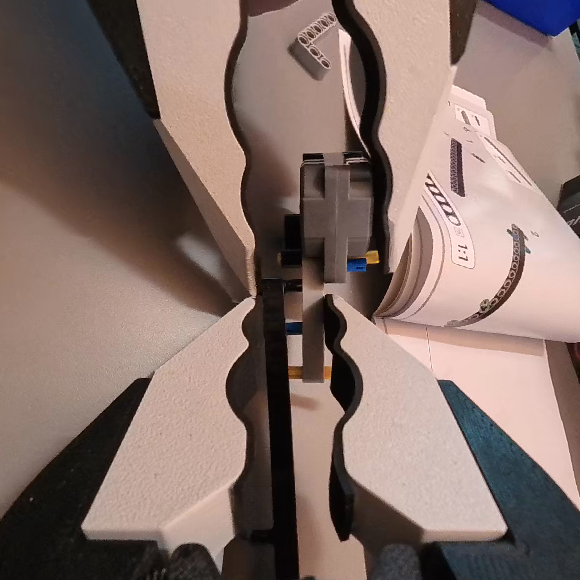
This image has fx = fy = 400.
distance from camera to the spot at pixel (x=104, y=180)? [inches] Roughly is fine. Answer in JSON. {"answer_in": 6}
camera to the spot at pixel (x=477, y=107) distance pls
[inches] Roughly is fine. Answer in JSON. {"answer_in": 12}
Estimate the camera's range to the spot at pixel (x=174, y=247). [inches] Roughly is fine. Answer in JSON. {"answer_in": 6}
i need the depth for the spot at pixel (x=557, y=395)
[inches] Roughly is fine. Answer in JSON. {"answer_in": 9}
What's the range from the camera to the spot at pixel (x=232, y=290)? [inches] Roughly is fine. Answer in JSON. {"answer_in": 7}
